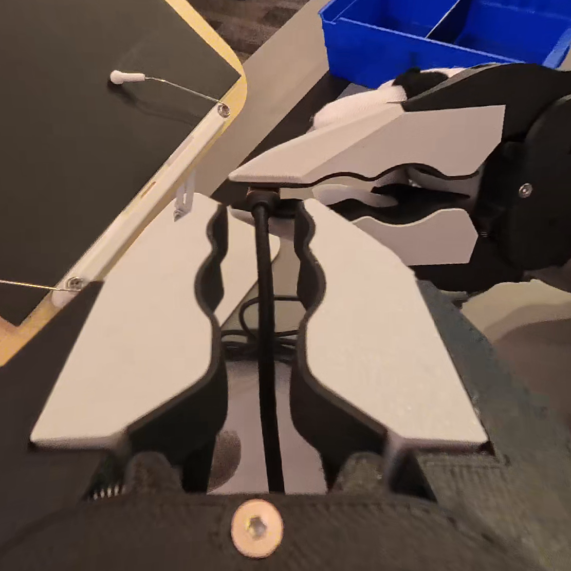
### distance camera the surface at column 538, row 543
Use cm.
5.7cm

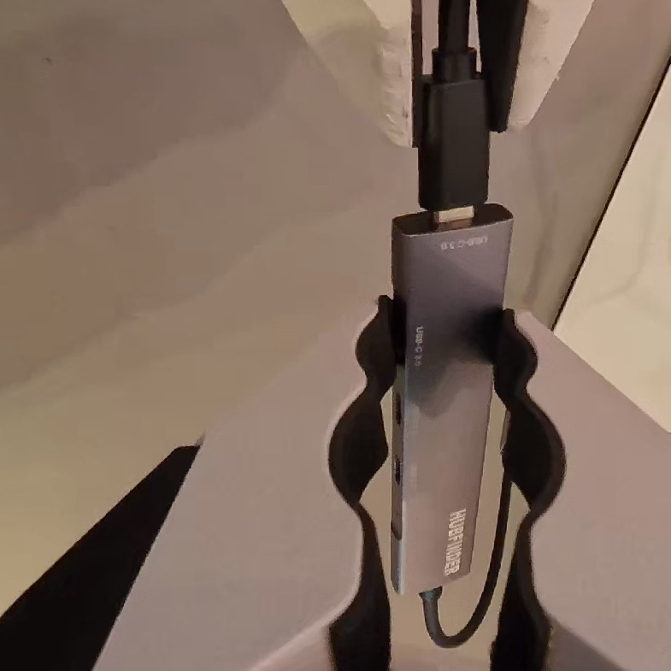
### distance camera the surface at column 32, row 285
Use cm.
30.7cm

